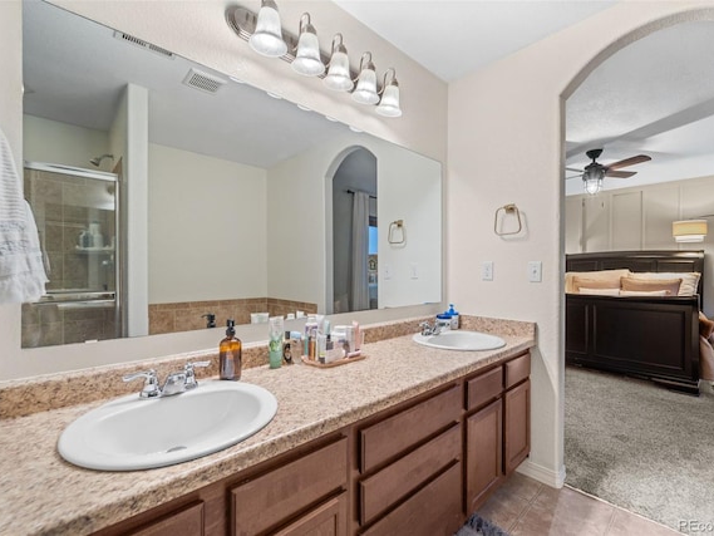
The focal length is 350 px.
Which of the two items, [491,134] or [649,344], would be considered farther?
[649,344]

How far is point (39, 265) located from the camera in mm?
604

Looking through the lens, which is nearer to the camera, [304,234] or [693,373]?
[304,234]

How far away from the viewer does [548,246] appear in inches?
75.6

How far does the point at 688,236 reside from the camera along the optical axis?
15.5 feet

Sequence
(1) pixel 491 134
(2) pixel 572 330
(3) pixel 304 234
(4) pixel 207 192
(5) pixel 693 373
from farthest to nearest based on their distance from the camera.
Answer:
(2) pixel 572 330 > (5) pixel 693 373 > (1) pixel 491 134 > (3) pixel 304 234 > (4) pixel 207 192

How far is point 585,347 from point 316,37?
4.21m

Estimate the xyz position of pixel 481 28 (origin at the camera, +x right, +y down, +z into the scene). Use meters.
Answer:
(0.66, -1.28, 1.86)

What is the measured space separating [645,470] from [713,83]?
264 cm

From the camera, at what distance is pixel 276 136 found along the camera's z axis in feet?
5.13

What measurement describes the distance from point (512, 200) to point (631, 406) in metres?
2.34

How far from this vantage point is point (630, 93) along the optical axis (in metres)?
2.66

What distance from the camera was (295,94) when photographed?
62.0 inches

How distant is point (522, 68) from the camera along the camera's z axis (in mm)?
2040

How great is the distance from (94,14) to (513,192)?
2019 millimetres

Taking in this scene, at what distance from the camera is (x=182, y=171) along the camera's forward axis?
4.22 ft

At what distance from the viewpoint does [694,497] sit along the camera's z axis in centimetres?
181

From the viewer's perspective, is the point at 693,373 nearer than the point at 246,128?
No

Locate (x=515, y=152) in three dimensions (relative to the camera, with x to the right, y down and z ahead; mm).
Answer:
(928, -678, 2053)

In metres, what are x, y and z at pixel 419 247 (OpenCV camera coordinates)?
(0.41, -0.13, 2.28)

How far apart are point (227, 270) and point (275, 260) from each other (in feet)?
0.72

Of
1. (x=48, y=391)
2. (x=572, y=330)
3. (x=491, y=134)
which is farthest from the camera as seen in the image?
(x=572, y=330)

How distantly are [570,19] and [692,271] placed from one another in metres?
4.91
